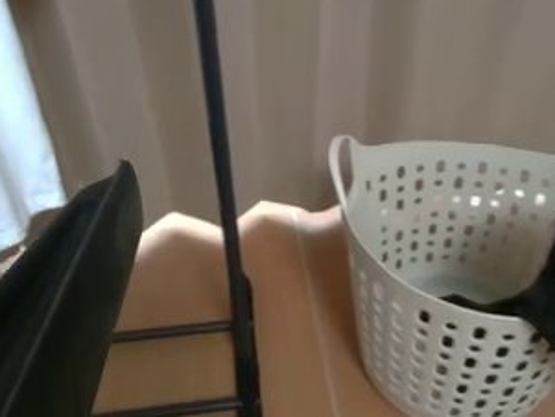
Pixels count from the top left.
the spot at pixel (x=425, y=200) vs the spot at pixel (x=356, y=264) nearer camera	The spot at pixel (x=356, y=264)
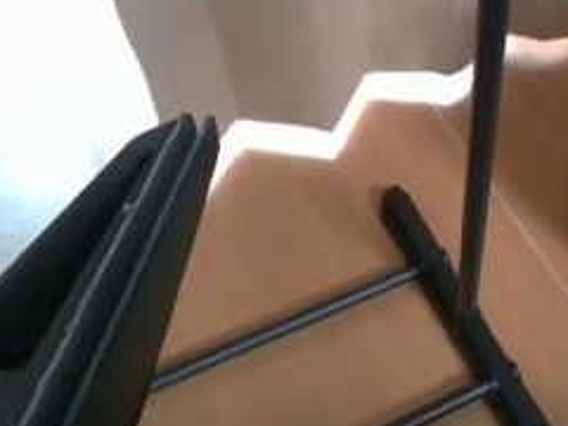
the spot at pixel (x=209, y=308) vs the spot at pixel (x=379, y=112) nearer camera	The spot at pixel (x=209, y=308)
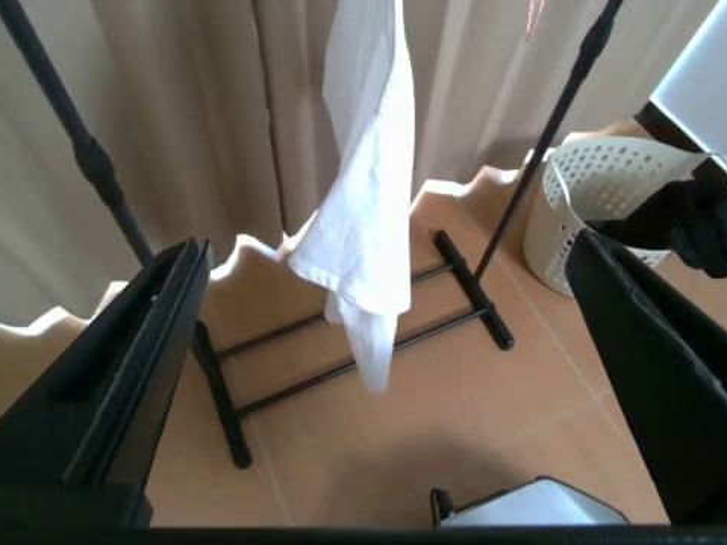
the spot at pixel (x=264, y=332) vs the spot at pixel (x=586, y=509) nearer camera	The spot at pixel (x=586, y=509)
